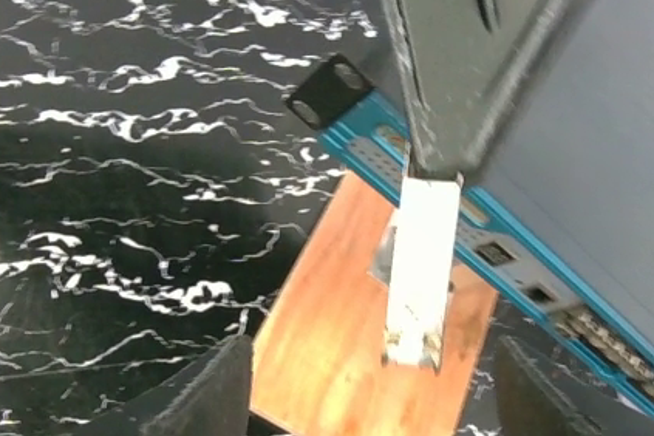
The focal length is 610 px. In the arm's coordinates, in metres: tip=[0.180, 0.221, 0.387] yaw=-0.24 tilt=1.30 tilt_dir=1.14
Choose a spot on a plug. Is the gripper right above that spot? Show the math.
Plug: pixel (422, 266)
Going straight down, the gripper lands at: (371, 351)
Error right in the picture ≈ 0.003 m
Error up in the picture ≈ 0.016 m
Picture right, in the arm's axes = (cos(yaw), sin(yaw)) = (cos(-0.24), sin(-0.24)) = (0.971, -0.238)
Picture up, in the arm's axes = (-sin(yaw), cos(yaw)) = (0.238, 0.971)
Move = error right * picture right + error up * picture up = 0.003 * (0.971, -0.238) + 0.016 * (0.238, 0.971) = (0.007, 0.015) m
New position = tip + move = (0.180, 0.221) + (0.007, 0.015) = (0.187, 0.236) m
Distance to move = sqrt(0.007^2 + 0.015^2) = 0.017 m
Lined up (within 0.02 m)? 0.017 < 0.02, so yes
